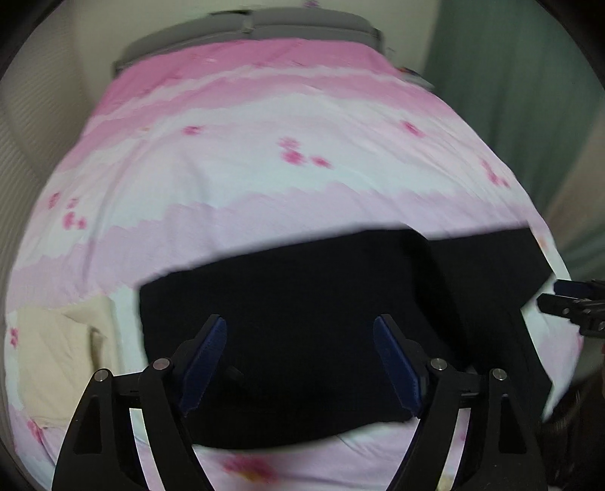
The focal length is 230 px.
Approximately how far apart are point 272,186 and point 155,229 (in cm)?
21.2

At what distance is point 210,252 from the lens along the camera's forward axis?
32.3cm

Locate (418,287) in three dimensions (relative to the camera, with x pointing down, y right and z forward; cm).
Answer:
(4.7, 17.1, 30.7)

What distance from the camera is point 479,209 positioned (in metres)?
0.403

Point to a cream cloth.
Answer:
(56, 351)

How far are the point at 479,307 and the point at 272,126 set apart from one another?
0.542m

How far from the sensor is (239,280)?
11.79 inches

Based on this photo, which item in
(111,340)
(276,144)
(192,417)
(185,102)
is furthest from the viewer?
(185,102)

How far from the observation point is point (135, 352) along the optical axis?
0.253 metres

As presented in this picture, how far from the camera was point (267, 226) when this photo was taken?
0.343 m

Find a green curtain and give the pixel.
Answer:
[529,94]

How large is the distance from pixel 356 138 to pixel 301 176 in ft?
0.617

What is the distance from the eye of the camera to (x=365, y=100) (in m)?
0.567

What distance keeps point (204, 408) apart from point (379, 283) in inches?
11.12

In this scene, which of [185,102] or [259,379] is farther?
[185,102]

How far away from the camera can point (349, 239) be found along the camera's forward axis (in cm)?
33.8

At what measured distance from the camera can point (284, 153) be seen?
41.2 cm

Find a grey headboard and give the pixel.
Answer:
(264, 22)

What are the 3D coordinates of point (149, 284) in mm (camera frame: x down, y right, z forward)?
(41, -218, 283)

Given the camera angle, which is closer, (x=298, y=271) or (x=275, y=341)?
(x=275, y=341)
